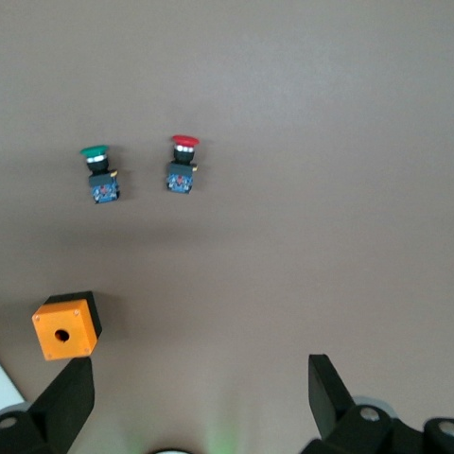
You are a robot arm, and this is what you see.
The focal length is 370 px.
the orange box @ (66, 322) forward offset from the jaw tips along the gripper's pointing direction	37.0 cm.
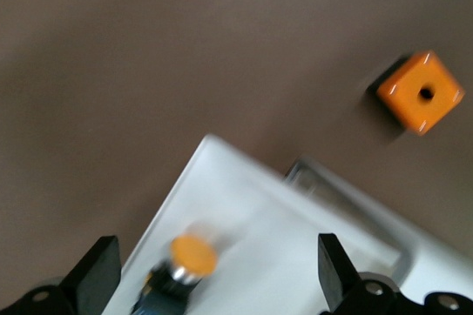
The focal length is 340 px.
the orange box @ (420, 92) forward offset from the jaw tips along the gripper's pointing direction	28.4 cm.
